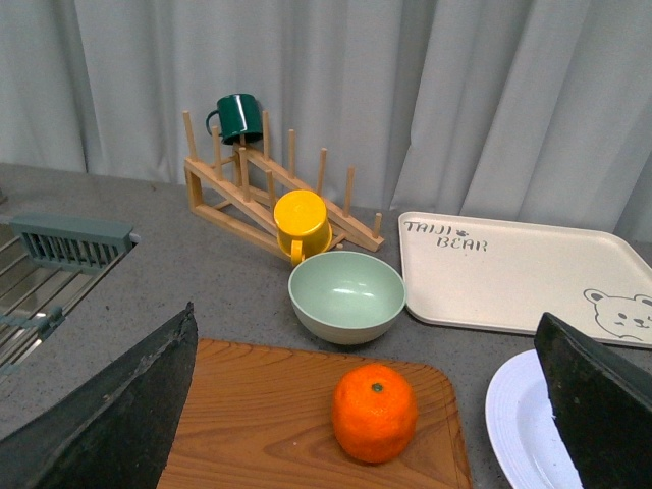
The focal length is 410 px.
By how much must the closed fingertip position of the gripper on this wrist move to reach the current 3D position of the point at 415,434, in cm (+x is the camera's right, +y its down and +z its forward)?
(7.2, 15.1, 27.1)

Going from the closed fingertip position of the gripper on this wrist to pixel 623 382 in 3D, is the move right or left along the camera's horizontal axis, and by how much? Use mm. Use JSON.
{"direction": "right", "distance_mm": 44}

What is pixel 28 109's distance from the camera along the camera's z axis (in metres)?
0.756

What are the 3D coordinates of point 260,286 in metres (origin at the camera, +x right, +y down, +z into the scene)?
(-0.089, 0.049, 0.554)

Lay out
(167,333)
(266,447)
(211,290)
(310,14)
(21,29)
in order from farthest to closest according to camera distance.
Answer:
(21,29) > (310,14) > (211,290) > (266,447) > (167,333)

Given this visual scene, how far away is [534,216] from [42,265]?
33.81 inches

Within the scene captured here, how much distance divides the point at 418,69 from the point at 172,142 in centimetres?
46.4

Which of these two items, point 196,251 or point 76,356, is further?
point 196,251

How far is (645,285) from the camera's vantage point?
60.8 centimetres

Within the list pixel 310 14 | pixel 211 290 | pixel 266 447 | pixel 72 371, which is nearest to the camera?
pixel 266 447

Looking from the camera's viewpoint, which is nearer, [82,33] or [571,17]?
[571,17]

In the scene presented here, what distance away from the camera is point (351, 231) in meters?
0.649

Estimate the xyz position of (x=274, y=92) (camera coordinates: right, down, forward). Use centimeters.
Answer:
(-8.6, -26.6, 68.1)

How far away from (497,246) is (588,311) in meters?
0.170

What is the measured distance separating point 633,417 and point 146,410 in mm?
88

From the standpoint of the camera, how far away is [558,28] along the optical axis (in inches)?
21.78

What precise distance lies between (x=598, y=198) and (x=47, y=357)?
83.5cm

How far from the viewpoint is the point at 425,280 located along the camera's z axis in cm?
58.1

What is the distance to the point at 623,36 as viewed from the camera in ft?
1.833

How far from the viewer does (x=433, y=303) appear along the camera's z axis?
0.540 meters

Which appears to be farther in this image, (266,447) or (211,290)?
(211,290)

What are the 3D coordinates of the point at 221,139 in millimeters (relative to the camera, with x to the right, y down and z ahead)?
(-184, -198, 718)

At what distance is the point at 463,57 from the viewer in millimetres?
594

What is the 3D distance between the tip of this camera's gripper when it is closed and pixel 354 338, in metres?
0.338

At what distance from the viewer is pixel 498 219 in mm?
729

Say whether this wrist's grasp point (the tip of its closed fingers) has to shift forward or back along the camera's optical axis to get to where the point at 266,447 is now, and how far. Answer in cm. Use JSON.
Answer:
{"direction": "forward", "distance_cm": 25.3}

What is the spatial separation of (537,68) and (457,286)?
336 millimetres
